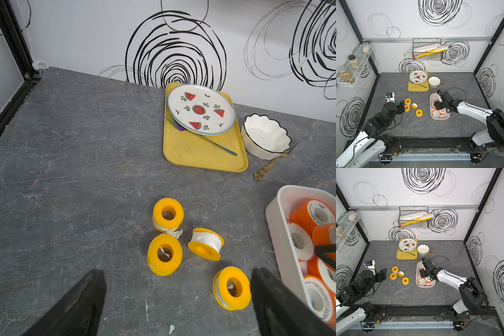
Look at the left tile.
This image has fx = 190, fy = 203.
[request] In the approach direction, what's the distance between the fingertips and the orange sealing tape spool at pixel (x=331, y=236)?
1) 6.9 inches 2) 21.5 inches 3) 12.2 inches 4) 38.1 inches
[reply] 1
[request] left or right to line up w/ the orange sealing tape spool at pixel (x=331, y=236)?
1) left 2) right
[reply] 2
